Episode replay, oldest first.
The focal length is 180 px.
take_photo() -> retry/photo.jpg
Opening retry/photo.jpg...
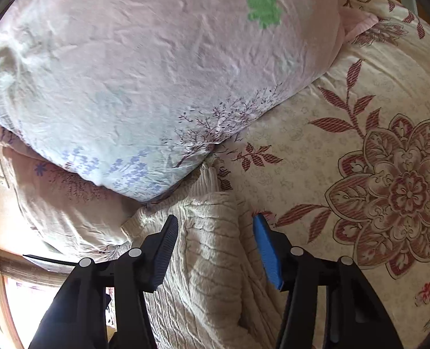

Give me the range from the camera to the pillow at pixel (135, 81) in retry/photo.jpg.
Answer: about 0.094 m
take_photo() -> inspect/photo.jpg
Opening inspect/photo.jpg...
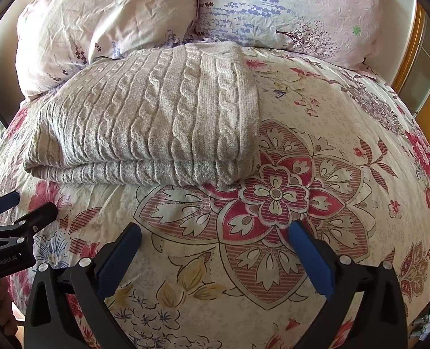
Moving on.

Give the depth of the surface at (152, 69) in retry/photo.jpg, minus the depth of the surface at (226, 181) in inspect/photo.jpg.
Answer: -0.036 m
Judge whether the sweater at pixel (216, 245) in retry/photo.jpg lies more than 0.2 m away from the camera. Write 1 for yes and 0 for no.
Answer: 0
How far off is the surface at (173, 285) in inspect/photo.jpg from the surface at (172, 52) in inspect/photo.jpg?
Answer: about 0.219 m
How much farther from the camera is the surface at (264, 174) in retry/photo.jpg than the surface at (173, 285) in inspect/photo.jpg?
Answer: 0.081 m
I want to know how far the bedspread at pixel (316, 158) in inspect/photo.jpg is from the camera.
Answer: about 0.149 m
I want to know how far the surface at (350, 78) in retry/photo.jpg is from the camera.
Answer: about 0.121 m
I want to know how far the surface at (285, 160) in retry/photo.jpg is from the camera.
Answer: about 0.160 m
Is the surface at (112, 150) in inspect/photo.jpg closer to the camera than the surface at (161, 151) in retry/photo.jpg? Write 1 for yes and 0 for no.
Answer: 1
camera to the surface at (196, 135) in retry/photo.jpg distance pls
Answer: about 0.163 m
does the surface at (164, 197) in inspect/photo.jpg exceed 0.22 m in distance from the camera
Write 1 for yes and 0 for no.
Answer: 0
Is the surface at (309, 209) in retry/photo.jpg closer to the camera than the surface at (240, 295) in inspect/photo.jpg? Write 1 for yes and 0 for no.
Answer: 0
